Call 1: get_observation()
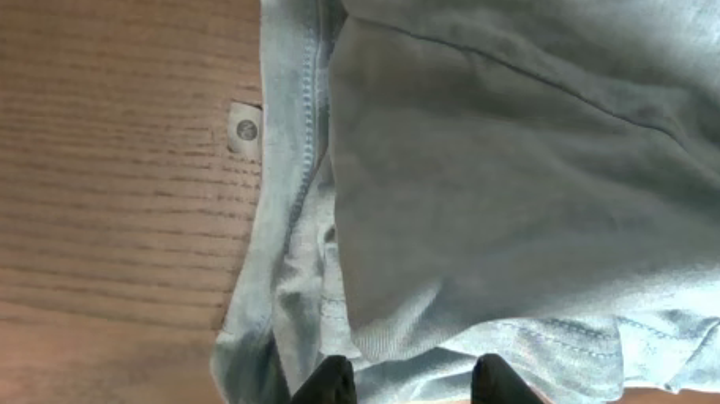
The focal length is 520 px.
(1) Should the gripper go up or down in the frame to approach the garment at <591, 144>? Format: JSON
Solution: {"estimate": "up"}
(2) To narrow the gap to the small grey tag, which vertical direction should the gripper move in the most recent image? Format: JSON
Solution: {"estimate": "up"}
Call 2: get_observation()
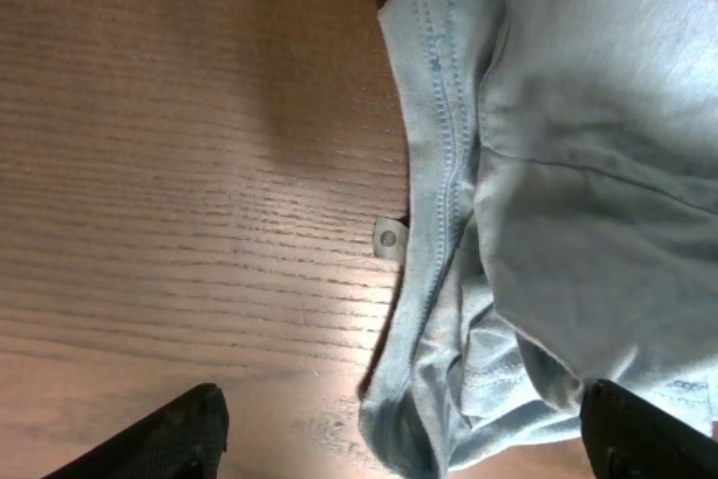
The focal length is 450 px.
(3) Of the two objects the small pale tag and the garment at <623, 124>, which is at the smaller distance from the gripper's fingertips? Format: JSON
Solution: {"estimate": "small pale tag"}
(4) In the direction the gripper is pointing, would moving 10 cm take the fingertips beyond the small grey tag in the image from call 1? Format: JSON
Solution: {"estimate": true}
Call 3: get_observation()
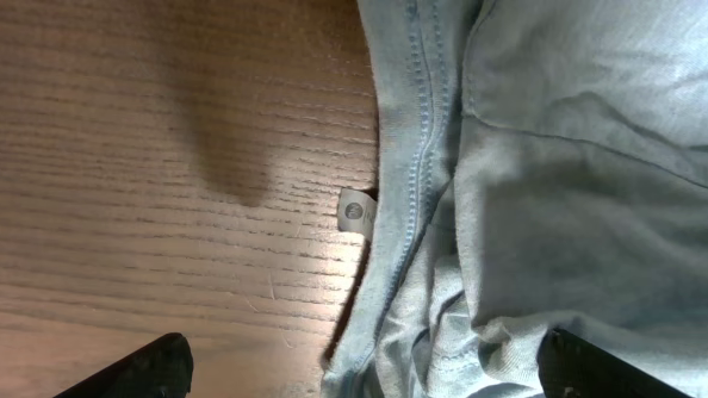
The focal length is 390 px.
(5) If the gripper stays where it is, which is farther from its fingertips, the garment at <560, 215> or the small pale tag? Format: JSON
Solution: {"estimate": "garment"}
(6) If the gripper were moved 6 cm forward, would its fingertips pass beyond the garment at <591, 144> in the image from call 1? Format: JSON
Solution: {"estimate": false}
